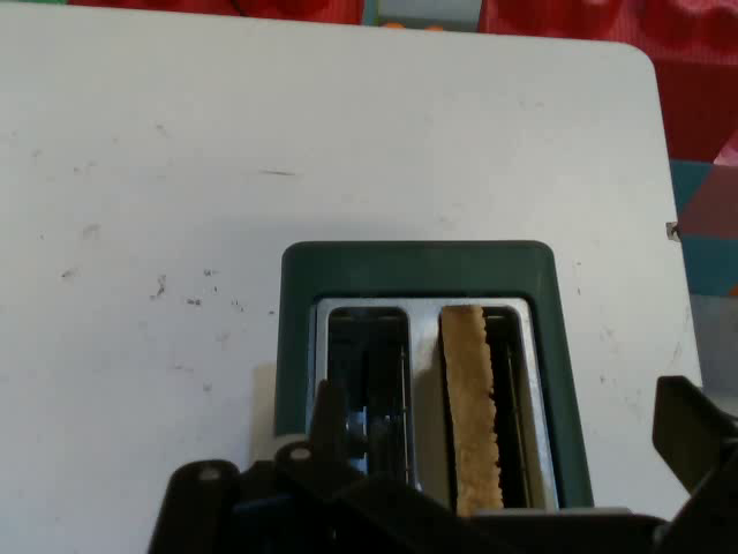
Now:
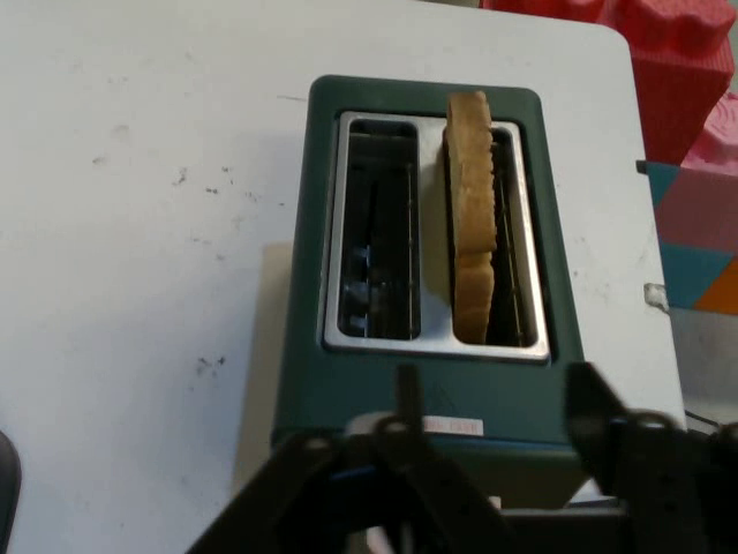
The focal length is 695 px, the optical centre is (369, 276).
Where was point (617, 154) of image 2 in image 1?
[645, 216]
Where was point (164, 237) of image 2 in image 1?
[143, 366]
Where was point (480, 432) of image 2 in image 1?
out of view
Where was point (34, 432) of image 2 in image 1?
out of view
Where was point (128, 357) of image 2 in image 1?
[111, 524]
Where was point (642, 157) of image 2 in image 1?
[674, 219]
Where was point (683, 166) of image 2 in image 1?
[716, 163]
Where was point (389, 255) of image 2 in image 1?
[387, 420]
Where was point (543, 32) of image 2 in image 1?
[557, 61]
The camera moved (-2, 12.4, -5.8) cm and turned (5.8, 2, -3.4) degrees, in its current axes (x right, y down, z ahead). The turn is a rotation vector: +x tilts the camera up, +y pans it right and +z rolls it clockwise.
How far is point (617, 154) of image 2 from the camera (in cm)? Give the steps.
Same point in image 1: (645, 216)
Lens distortion: small
With the camera's turn undone = (645, 216) rotated by (-5.8, -2, 3.4) degrees = (618, 302)
Shift in y = 302 - 154 = 148 px
Pixels from centre = 302 - 276 = 26 px
Depth = (focal length · move down - pixels from centre · move ahead) / shift = (695 · 12.4 - 26 · (-5.8)) / 148 = (8618 - (-150.8)) / 148 = 8768.8 / 148 = 59.2 cm
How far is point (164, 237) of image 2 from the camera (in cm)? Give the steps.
Same point in image 1: (143, 366)
Lens distortion: small
With the camera's turn undone = (143, 366) rotated by (-5.8, -2, 3.4) degrees = (104, 425)
Shift in y = 425 - 237 = 188 px
Pixels from centre = 425 - 276 = 149 px
Depth = (focal length · move down - pixels from centre · move ahead) / shift = (695 · 12.4 - 149 · (-5.8)) / 188 = (8618 - (-864.2)) / 188 = 9482.2 / 188 = 50.4 cm
